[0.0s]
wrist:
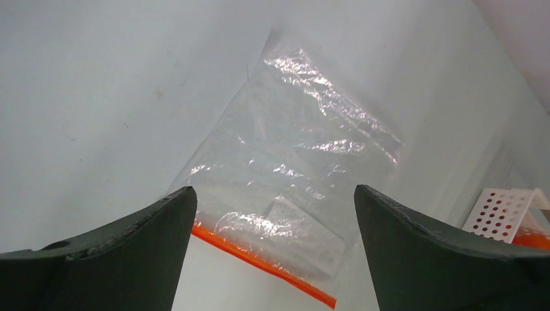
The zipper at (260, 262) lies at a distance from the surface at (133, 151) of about 20.2 cm.
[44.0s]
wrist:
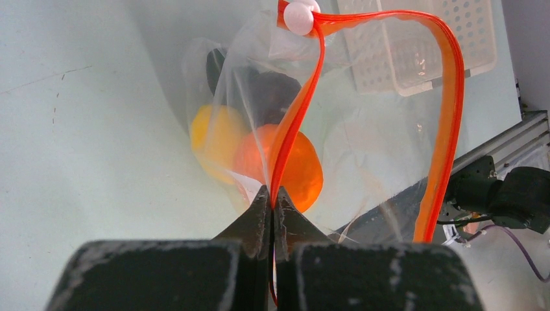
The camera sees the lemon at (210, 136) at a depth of 28.3 cm.
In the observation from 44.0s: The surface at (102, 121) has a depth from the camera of 29.5 cm.
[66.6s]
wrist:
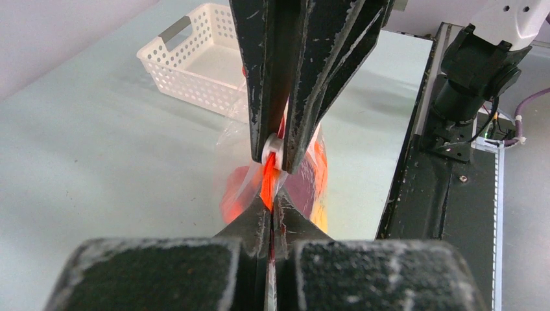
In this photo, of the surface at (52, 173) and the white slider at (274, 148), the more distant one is the surface at (52, 173).
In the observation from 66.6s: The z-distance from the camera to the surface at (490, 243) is 33.8 cm.
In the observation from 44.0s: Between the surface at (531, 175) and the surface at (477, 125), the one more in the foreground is the surface at (531, 175).
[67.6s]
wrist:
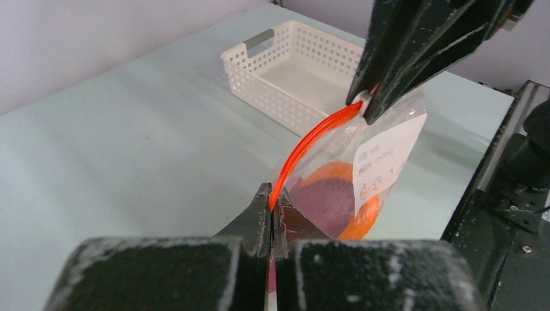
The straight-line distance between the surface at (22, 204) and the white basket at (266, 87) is 39.9 cm.
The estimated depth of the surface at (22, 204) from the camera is 39.4 cm.
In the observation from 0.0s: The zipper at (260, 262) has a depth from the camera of 35.5 cm.
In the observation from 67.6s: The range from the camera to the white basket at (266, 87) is 46.6 cm.
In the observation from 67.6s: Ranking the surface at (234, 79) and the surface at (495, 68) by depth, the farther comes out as the surface at (495, 68).
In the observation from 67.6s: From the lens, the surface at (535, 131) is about 36.2 cm away.
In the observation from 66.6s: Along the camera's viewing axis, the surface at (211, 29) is 59.8 cm out.
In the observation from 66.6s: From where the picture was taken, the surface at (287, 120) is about 11.2 cm away.
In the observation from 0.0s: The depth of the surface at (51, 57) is 25.5 cm.
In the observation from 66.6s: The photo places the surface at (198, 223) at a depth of 36.9 cm.
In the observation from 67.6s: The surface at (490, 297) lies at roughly 32.2 cm from the camera.
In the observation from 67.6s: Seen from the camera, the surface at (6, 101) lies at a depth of 51.3 cm.
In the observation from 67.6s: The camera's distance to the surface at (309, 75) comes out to 60.8 cm.
